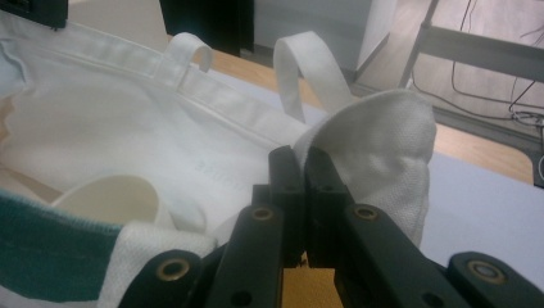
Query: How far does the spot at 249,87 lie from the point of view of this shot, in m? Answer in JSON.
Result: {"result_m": 0.462}
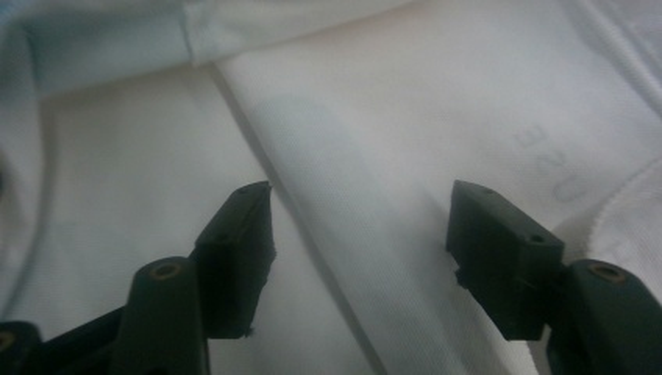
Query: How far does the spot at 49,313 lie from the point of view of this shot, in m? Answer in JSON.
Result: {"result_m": 0.102}
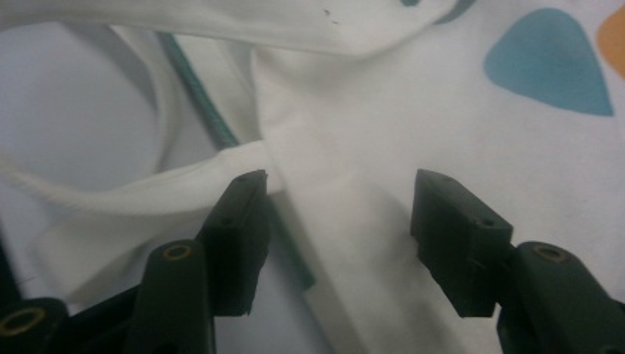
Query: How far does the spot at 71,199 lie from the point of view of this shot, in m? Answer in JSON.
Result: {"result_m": 0.132}
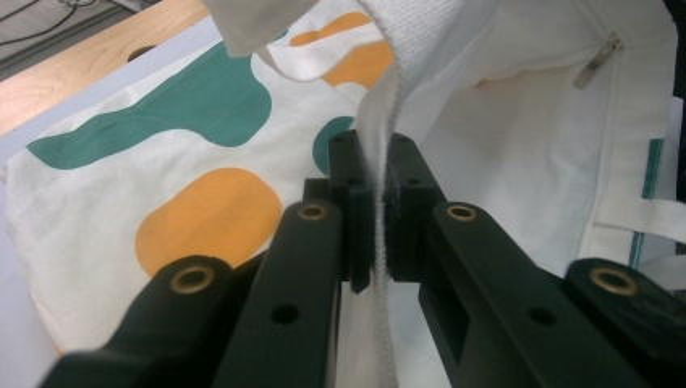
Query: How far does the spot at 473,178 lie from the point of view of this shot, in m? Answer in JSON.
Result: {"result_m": 0.253}
